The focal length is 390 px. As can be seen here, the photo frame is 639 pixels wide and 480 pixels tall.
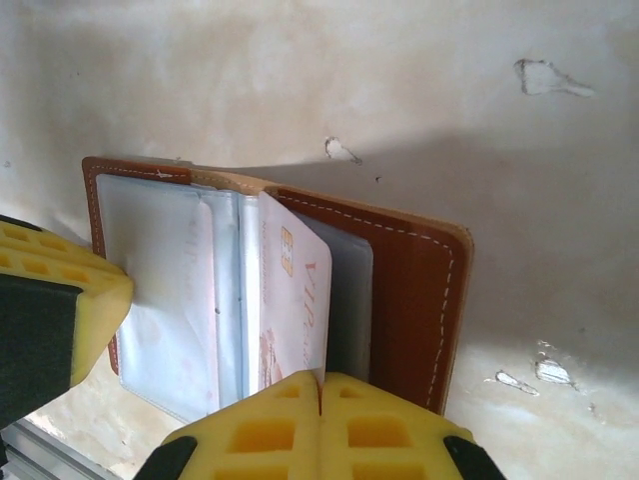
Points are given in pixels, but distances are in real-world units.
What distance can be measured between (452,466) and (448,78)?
0.272ft

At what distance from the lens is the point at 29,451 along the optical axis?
0.281m

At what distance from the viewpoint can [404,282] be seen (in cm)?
10.8

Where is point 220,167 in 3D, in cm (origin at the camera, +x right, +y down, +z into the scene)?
(-3.4, -2.6, 13.3)

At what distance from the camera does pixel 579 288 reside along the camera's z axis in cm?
9.4

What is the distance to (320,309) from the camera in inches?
3.51

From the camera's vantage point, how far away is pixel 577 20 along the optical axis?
0.081 m

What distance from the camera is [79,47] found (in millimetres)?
149

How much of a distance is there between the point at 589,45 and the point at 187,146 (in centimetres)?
11.8

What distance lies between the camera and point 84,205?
0.568ft

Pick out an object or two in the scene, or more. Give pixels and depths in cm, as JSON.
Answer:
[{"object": "card holder", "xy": [411, 290], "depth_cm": 10.8}, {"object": "credit card", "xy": [292, 299], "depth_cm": 10.5}]

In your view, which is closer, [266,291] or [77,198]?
[266,291]

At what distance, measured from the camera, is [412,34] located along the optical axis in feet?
0.314

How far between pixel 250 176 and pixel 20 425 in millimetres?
283

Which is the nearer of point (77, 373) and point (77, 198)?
point (77, 373)

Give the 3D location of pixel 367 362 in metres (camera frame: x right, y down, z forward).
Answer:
(0.014, 0.034, 0.112)

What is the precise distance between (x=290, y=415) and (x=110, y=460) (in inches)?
8.54

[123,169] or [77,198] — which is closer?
[123,169]
